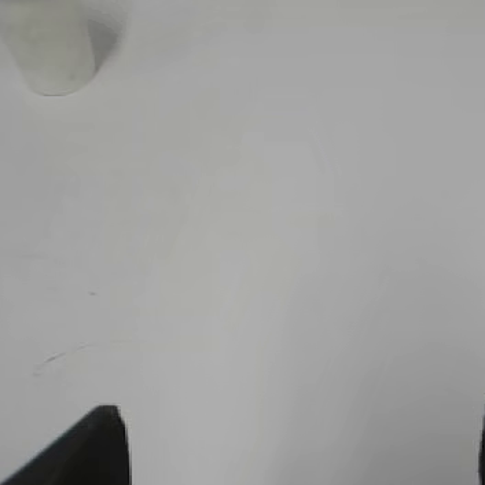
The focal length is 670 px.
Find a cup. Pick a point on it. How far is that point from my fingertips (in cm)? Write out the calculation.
Where the fingertips would meet: at (304, 446), depth ≈ 12.1 cm
Cup: at (48, 47), depth ≈ 45.6 cm
Ahead = object depth - fingertip depth = 45.6 - 12.1 = 33.5 cm
Right of the fingertips ≈ -17.5 cm
Down from the fingertips ≈ -19.8 cm
Straight-line distance = √(ahead² + right² + down²) = √(33.5² + (-17.5)² + (-19.8)²) = 42.7 cm
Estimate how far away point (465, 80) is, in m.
0.507
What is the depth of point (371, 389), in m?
0.366
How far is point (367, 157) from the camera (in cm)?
46.4
